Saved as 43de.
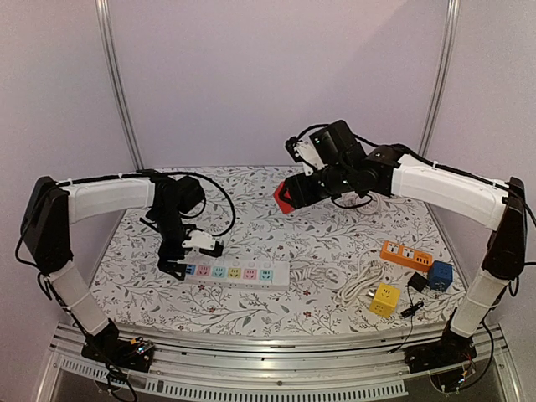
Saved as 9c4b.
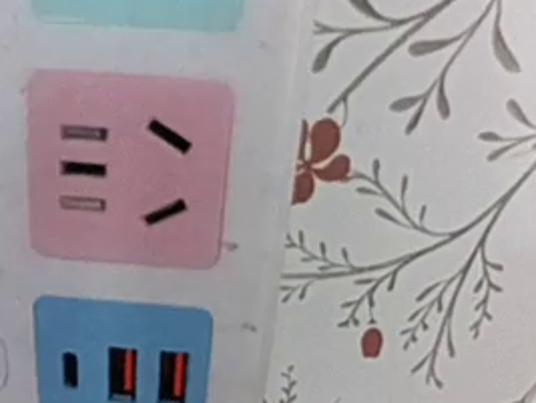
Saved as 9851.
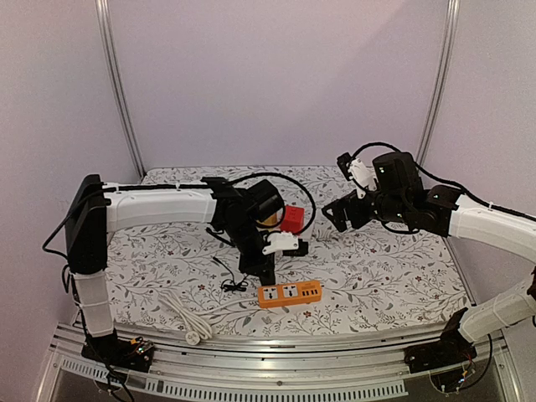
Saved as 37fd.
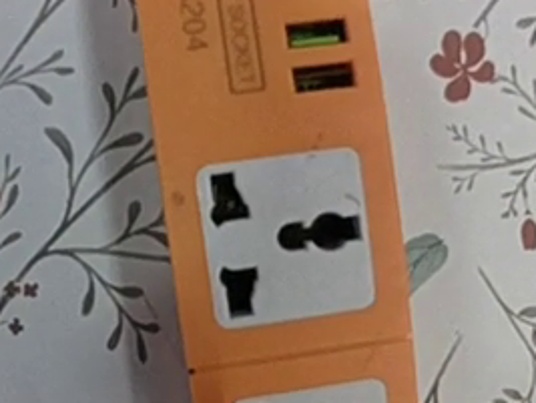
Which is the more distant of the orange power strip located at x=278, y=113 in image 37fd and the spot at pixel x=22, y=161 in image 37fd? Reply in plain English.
The spot at pixel x=22, y=161 in image 37fd is deeper.
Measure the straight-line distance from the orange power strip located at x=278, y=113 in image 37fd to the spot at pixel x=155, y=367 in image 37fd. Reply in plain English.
I get 0.074m.
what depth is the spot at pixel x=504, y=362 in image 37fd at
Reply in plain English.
Its depth is about 0.178m.
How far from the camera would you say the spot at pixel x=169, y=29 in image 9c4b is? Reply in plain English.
Close to 0.104m.
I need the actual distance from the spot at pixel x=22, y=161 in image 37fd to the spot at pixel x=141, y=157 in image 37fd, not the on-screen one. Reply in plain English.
About 0.030m.
